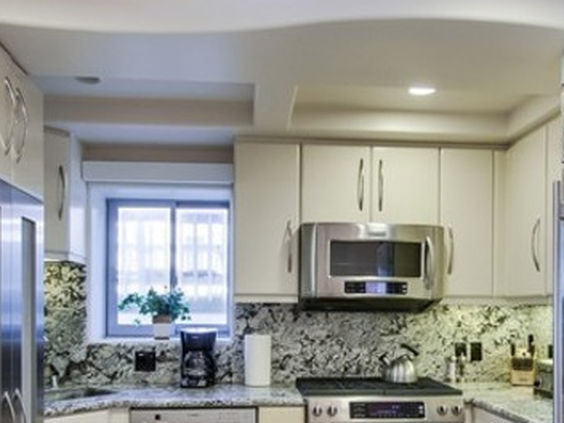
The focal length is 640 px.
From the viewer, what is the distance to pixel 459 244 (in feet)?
11.2

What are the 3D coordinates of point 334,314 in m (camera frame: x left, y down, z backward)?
(-0.30, 0.59, -3.59)

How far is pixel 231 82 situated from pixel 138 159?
1.13m

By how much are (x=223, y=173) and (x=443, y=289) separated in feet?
4.46

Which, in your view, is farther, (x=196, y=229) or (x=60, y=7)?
(x=196, y=229)

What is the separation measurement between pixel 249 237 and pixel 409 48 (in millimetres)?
1389

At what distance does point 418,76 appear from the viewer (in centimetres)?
255

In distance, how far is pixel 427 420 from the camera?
2905mm

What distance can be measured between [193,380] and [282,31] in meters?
1.90

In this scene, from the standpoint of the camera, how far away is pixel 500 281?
3.36m

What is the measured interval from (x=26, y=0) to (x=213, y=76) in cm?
70

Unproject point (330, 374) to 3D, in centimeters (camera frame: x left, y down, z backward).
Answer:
(-28, 93, -354)

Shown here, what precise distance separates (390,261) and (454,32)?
1.35 metres

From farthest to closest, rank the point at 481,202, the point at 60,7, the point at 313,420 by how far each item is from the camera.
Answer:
the point at 481,202, the point at 313,420, the point at 60,7

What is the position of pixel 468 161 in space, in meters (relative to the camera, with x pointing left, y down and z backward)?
(-1.00, -0.26, -3.47)

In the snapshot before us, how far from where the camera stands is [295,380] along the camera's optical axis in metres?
3.48

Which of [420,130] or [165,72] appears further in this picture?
[420,130]

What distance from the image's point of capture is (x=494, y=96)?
124 inches

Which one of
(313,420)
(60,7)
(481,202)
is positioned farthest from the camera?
(481,202)

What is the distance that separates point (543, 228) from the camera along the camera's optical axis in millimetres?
2925

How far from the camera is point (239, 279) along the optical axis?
330 cm

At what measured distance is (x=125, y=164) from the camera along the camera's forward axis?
141 inches

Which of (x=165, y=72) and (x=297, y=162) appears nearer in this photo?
(x=165, y=72)
